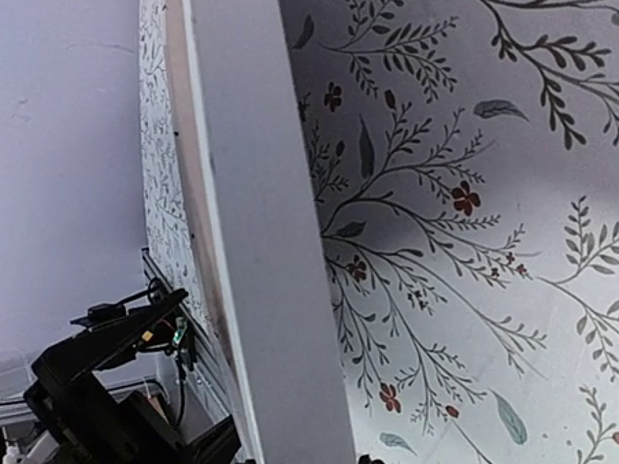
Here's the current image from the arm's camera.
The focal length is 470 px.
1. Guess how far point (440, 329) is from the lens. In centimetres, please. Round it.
Its depth is about 20 centimetres.
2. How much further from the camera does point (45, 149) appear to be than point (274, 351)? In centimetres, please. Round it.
Point (45, 149) is farther by 63 centimetres.
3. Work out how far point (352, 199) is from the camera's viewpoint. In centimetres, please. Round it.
It's 25 centimetres away.
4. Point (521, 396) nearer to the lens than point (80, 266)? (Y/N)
Y
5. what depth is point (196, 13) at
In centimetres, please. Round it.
That's 7 centimetres.
